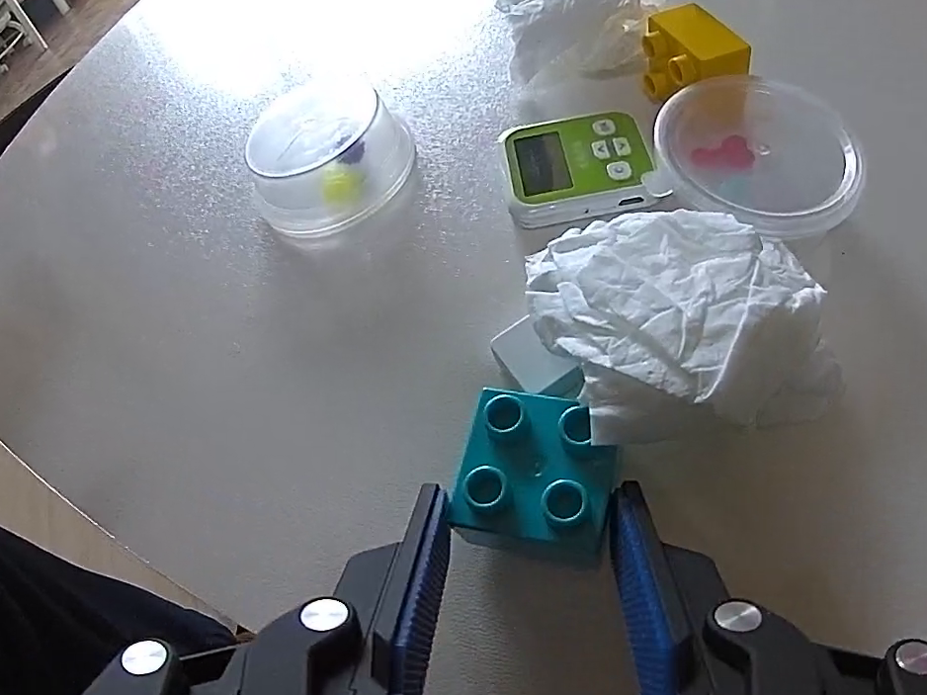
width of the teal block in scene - 3.1cm
